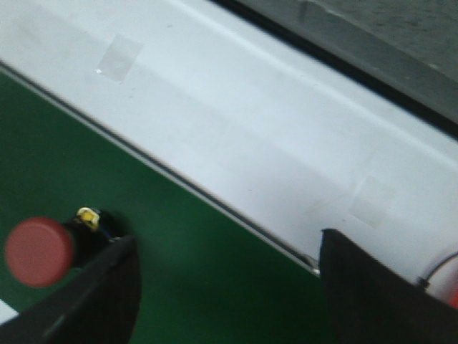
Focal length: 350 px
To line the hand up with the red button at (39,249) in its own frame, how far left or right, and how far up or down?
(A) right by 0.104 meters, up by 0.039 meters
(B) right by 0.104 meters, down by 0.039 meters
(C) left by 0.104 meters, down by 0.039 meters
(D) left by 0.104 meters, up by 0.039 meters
(C)

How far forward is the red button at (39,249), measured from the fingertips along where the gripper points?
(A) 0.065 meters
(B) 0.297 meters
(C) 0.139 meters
(A)

